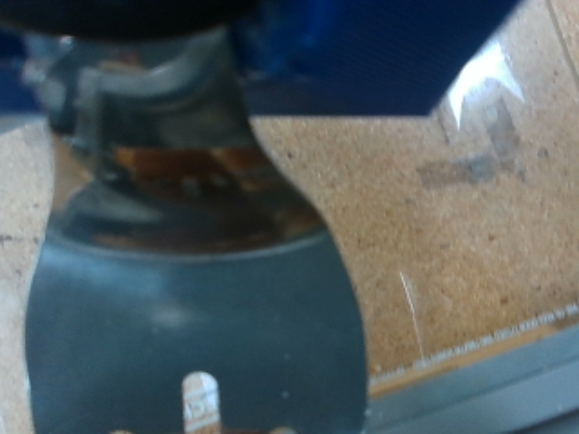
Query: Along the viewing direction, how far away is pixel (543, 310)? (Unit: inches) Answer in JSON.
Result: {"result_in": 9.3}
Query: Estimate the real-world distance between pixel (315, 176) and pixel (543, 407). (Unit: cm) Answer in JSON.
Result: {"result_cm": 12.2}
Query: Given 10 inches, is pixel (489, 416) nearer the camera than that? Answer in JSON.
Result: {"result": true}
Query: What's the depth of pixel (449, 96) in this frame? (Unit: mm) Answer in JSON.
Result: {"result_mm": 235}
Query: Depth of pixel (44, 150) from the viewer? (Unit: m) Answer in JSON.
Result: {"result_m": 0.242}
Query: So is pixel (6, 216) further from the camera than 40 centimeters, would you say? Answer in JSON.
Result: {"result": false}
